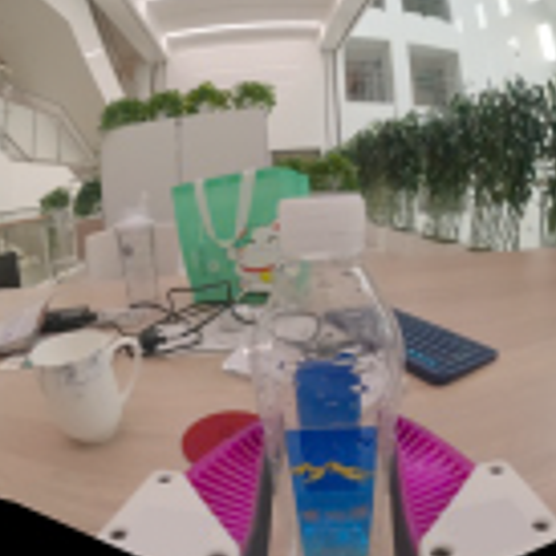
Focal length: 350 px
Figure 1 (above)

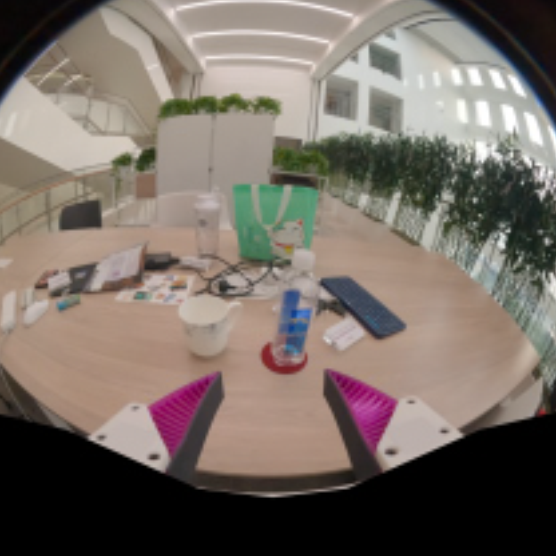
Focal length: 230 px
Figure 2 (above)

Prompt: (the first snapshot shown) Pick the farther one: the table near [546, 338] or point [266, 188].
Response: Point [266, 188].

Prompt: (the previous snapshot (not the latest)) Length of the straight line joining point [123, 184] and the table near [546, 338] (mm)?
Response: Roughly 3215 millimeters.

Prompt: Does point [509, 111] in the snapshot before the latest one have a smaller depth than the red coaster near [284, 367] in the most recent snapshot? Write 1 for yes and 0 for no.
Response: 0

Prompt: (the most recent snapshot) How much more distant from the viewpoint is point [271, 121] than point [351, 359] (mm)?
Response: Roughly 2093 millimeters.

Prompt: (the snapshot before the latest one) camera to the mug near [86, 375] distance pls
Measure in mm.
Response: Roughly 274 millimeters.

